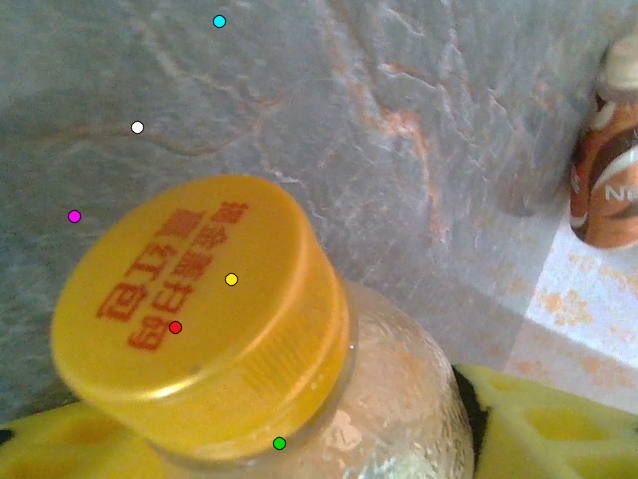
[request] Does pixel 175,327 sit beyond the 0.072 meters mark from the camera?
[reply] nope
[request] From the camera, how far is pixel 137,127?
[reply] 0.063 meters
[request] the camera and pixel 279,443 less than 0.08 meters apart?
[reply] yep
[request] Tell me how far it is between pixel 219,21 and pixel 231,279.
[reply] 0.044 meters
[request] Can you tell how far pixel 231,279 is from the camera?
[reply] 0.053 meters
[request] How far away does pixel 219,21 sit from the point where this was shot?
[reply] 0.065 meters
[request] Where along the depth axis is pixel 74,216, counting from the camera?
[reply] 0.062 meters
